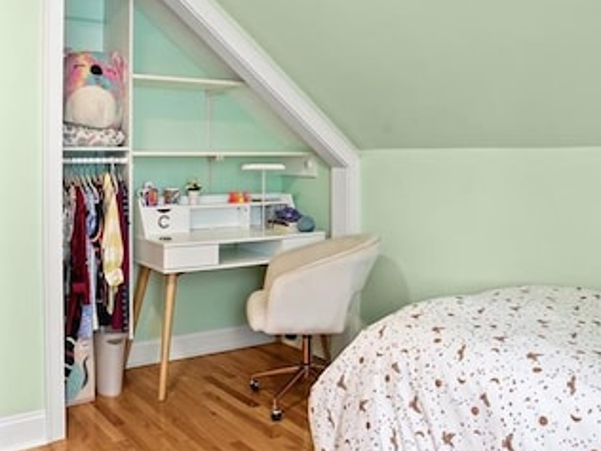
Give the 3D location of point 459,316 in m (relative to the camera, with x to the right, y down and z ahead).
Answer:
(0.50, 0.29, 2.14)

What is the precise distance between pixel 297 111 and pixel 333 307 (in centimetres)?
98

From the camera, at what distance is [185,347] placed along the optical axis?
375cm

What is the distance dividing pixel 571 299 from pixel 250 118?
7.00 feet

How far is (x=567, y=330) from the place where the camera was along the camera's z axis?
6.54 ft

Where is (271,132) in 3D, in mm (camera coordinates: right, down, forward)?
(-185, -565, 3881)

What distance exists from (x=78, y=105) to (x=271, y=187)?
145cm

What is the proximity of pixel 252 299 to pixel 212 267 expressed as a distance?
25cm

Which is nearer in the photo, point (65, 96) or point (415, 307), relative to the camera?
point (415, 307)

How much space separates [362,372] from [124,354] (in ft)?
5.00

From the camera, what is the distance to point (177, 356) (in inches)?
146

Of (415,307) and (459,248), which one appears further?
(459,248)

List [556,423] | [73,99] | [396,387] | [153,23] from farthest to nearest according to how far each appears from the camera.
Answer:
[153,23]
[73,99]
[396,387]
[556,423]

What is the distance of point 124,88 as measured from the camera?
10.0 feet

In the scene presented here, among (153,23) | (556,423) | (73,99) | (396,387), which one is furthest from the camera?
(153,23)

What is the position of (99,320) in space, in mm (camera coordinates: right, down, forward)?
(-972, 457, 3078)

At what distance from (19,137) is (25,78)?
240 millimetres

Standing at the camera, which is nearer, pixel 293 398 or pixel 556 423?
pixel 556 423

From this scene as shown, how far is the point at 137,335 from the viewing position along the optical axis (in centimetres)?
360

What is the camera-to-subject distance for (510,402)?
1736mm

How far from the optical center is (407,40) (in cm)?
242

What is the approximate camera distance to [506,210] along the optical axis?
2.75 meters

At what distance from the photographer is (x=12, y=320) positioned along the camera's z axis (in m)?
2.55
